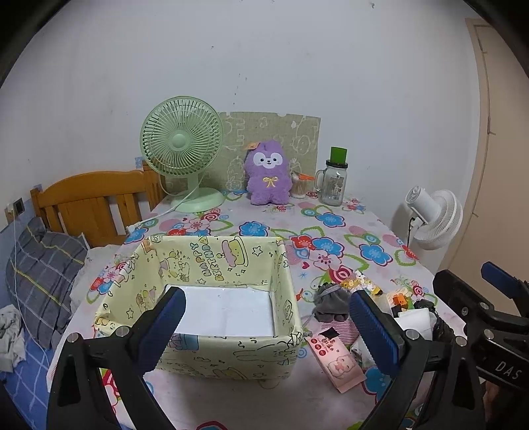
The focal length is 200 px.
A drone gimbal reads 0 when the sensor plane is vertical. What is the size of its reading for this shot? roughly 25 deg
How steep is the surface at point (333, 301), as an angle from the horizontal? roughly 14 deg
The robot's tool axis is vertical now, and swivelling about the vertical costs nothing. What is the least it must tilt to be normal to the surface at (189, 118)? roughly 82 deg
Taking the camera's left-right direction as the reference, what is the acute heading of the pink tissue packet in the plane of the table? roughly 67 deg
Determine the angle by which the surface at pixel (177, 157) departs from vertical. roughly 17 deg
